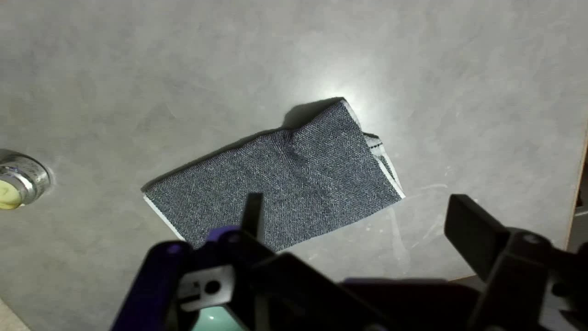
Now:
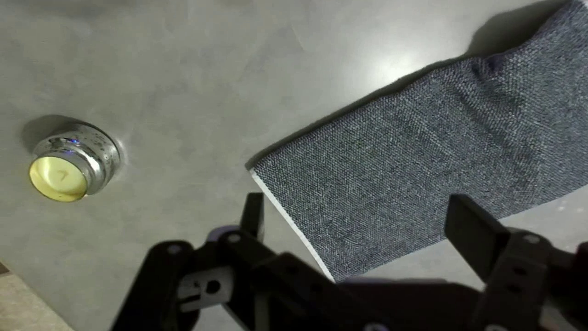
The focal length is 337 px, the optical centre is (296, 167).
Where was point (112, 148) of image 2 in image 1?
[43, 173]
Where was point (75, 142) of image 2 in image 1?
[15, 169]
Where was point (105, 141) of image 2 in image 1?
[38, 169]
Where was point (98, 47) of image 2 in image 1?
[36, 109]
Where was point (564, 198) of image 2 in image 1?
[366, 222]
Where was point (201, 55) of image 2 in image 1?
[106, 118]
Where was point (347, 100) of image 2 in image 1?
[207, 151]
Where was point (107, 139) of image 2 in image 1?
[40, 168]
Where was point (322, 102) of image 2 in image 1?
[191, 151]
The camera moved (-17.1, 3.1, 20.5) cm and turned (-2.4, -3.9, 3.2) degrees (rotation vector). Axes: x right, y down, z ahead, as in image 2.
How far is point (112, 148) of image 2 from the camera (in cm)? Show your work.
Match in image 1: (43, 173)
Lens distortion: small
With the camera's turn undone = (43, 173) rotated by (2.4, 3.9, -3.2) degrees = (78, 172)
Disparity in x = 78 - 112 = -34 px
Pixels from centre = 78 - 296 = -218 px
Depth = (focal length * move right - pixels from centre * move ahead) / disparity = (337 * (-17.1) - (-218) * 20.5) / (-34) = (-5762.7 - (-4469)) / (-34) = -1293.7 / (-34) = 38.1 cm
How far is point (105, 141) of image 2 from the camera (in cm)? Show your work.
Match in image 1: (38, 169)
Lens distortion: small
With the camera's turn undone = (38, 169) rotated by (2.4, 3.9, -3.2) degrees = (73, 168)
Disparity in x = 73 - 105 = -32 px
Pixels from centre = 73 - 296 = -223 px
Depth = (focal length * move right - pixels from centre * move ahead) / disparity = (337 * (-17.1) - (-223) * 20.5) / (-32) = (-5762.7 - (-4571.5)) / (-32) = -1191.2 / (-32) = 37.2 cm
